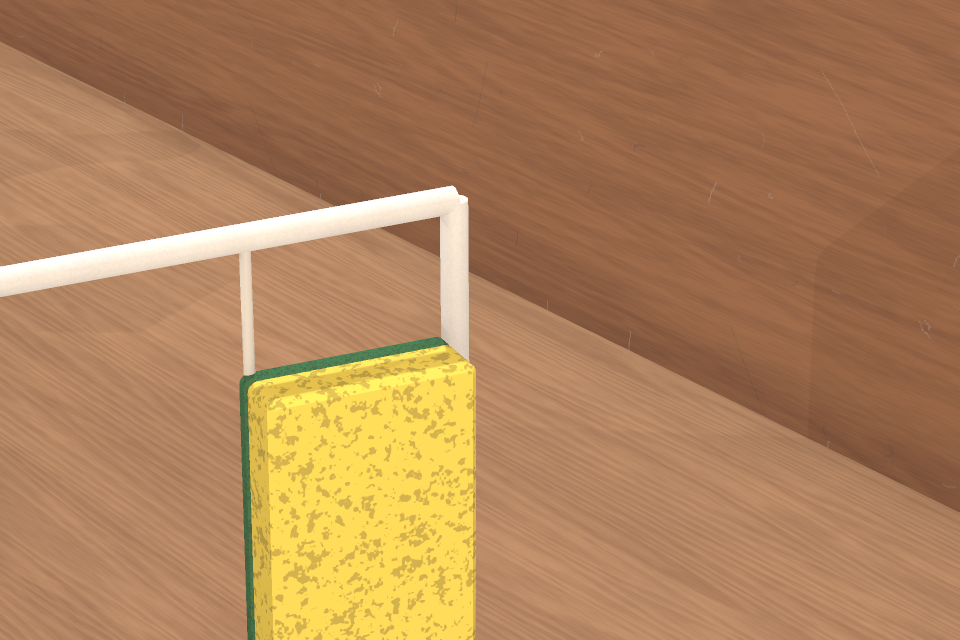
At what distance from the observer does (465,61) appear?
137.2cm

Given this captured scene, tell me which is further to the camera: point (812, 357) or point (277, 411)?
point (812, 357)

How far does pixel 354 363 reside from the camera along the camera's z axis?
942mm

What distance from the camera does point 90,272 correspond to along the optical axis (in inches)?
35.20

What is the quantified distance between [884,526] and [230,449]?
267mm

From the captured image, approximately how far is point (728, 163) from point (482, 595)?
8.92 inches

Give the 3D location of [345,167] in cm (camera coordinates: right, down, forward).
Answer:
(-6.5, -7.4, 147.3)

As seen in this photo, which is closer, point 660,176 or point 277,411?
point 277,411

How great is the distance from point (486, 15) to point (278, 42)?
6.85 inches

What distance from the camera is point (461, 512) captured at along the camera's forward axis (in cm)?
95.9

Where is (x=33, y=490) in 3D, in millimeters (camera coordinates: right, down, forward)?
(-177, 68, 1209)

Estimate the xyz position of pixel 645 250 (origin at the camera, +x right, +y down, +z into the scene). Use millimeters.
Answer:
(71, -30, 1303)

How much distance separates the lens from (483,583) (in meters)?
1.137

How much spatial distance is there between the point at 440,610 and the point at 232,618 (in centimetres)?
16.4

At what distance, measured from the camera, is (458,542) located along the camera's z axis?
963 millimetres

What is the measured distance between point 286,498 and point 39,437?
1.137 ft

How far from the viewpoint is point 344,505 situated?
3.080 ft

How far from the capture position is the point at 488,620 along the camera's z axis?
111.1 centimetres

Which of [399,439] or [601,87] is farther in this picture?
[601,87]

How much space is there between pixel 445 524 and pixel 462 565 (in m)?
0.017

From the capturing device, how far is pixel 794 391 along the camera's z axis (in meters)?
1.248
